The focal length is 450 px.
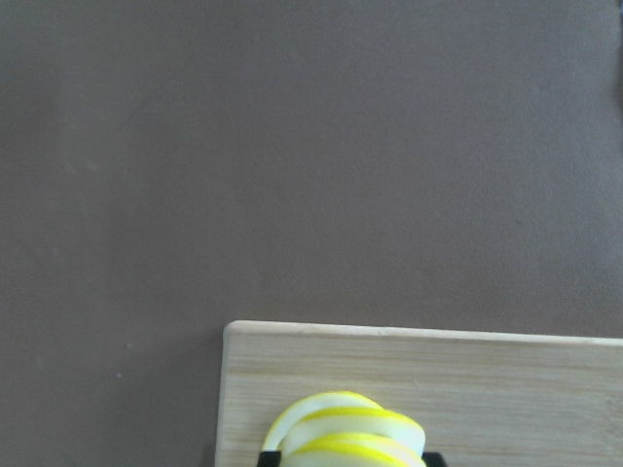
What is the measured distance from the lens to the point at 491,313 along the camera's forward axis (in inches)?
7.83

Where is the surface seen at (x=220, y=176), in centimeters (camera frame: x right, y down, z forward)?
(-4.4, -2.6, 21.4)

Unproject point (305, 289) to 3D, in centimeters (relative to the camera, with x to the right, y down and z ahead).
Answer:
(-0.3, 2.6, 20.5)

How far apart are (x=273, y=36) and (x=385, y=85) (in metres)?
0.060

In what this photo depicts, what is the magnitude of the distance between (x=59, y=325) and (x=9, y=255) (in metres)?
0.043

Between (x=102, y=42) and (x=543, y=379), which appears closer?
(x=543, y=379)

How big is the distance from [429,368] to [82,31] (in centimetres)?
23.1

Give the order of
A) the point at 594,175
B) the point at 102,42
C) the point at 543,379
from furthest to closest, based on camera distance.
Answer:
the point at 102,42 > the point at 594,175 > the point at 543,379

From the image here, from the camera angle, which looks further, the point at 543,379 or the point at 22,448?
the point at 22,448

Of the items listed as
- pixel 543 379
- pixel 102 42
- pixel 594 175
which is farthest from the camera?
pixel 102 42

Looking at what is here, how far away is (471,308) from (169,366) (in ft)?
0.454

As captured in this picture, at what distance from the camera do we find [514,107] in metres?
0.208

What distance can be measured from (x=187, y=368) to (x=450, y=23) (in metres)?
0.203

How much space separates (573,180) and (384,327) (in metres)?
0.109

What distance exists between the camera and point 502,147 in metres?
0.207

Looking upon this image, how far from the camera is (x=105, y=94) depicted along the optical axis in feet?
0.730

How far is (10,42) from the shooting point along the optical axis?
22.9cm

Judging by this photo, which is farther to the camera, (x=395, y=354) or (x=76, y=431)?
(x=76, y=431)

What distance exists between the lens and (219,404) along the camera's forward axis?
0.188m

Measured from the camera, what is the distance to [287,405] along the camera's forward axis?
183mm

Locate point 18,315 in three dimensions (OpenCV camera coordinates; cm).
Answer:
(-13.9, 4.0, 21.3)

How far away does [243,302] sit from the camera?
207 mm

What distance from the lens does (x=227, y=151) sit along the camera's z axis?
0.215 meters
